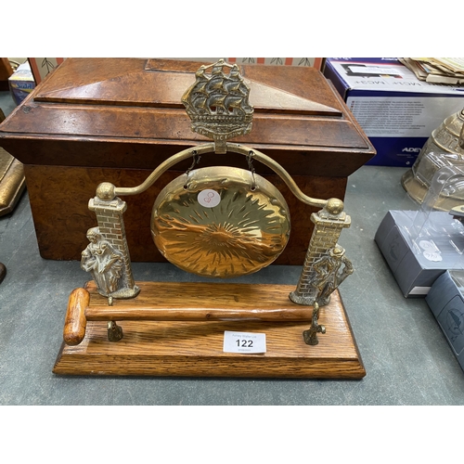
Set the gripper width for the circular brass gong disc located at column 221, row 222: how wide is it in centimeters?
=> Best guess: 13.7 cm.
Camera distance of the circular brass gong disc located at column 221, row 222 in centimeters?
=> About 61.9 cm.
How long is the oak wooden base located at column 209, row 343, as best you can tell in centimeters?
=> 30.5 cm, roughly.
